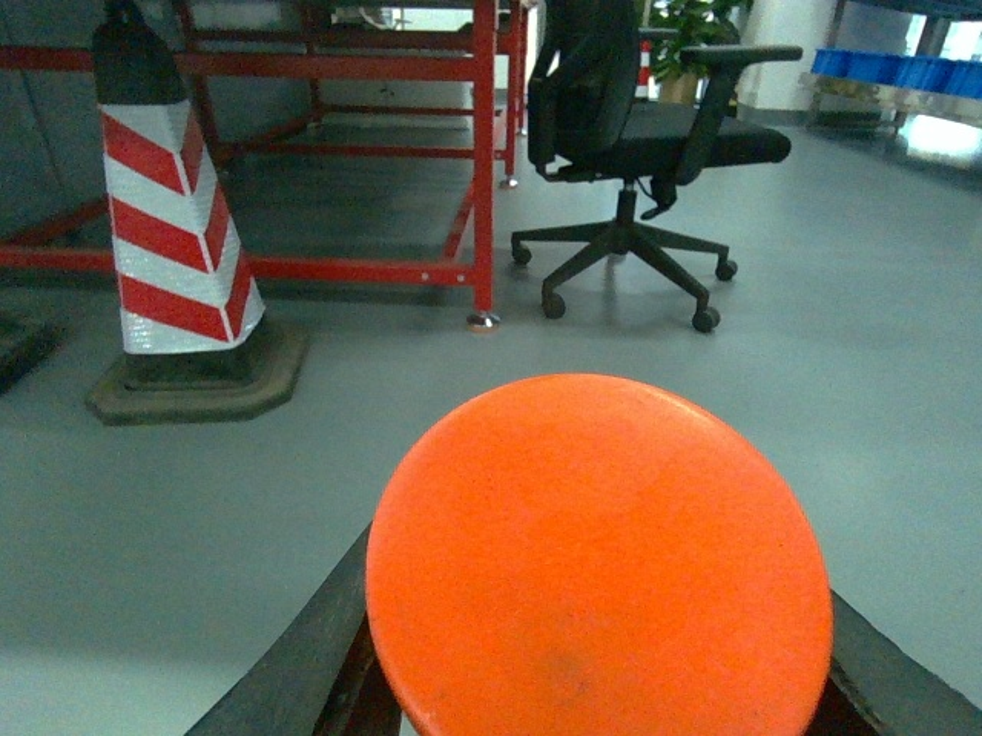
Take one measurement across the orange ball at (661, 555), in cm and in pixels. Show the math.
Real span ≈ 4.8 cm
Edges: (367, 555), (821, 555)
Span in the image = 821 - 367 = 454 px
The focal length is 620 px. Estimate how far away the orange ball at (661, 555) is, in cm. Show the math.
Distance from the camera = focal length × real span / span in the image = 620 × 4.8 / 454 = 6.6 cm
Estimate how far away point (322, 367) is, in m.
1.296
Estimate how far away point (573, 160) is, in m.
1.451
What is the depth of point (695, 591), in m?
0.061
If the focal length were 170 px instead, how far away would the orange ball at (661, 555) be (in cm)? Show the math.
Distance from the camera = focal length × real span / span in the image = 170 × 4.8 / 454 = 1.8 cm
